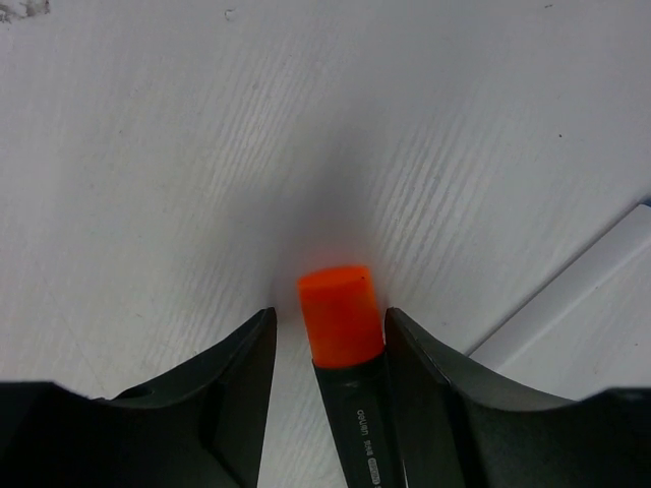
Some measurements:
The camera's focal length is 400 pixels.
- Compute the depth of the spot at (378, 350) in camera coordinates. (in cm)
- 14.3 cm
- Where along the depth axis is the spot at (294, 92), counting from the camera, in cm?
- 13.3 cm
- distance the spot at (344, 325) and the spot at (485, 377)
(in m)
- 0.057 m
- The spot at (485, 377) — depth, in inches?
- 3.5 in
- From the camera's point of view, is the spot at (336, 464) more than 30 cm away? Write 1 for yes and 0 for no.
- 0
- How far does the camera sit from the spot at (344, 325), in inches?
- 5.4 in
